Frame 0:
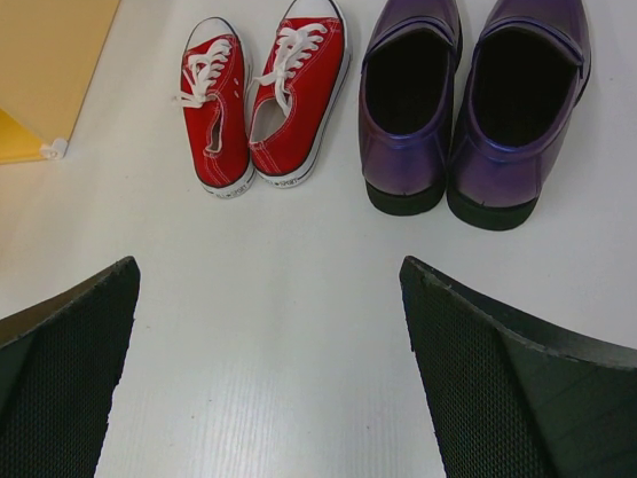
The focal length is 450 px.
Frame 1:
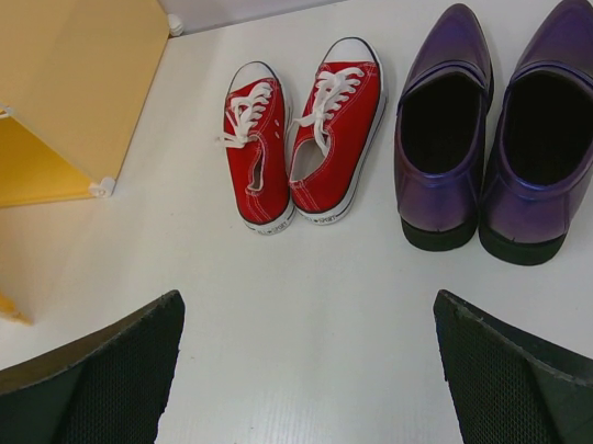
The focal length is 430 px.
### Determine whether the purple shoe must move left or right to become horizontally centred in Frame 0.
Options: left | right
left

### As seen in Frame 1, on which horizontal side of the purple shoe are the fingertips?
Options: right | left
left

